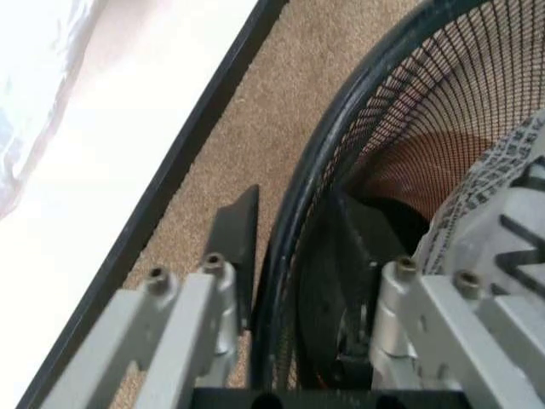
[INFO] camera proximity the spot at pixel x=169, y=129 vs the spot at pixel x=31, y=146: The spot at pixel x=31, y=146.
[INFO] spatial distance the spot at pixel x=169, y=129 to the spot at pixel x=183, y=186: 84 mm.
[INFO] nearest to cam (the spot at pixel x=123, y=66|the spot at pixel x=340, y=68): The spot at pixel x=123, y=66.
